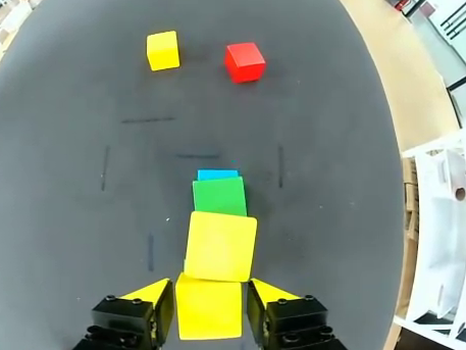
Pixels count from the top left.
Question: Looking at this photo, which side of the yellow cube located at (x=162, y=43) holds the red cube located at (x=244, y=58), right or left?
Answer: Right

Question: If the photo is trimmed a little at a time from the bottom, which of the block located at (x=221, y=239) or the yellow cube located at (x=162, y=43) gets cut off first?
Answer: The block

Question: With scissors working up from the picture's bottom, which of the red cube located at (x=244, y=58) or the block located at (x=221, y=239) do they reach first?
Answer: The block

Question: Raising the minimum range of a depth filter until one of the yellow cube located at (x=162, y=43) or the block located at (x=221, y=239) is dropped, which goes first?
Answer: The block

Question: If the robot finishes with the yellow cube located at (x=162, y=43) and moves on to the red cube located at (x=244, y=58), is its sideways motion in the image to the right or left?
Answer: Right

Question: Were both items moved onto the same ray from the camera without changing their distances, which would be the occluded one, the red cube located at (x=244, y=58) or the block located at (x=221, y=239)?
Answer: The red cube

